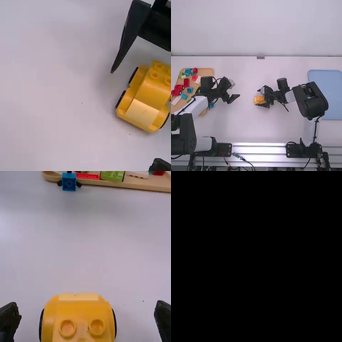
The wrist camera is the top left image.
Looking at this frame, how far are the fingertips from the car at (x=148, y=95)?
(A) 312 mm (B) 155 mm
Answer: B
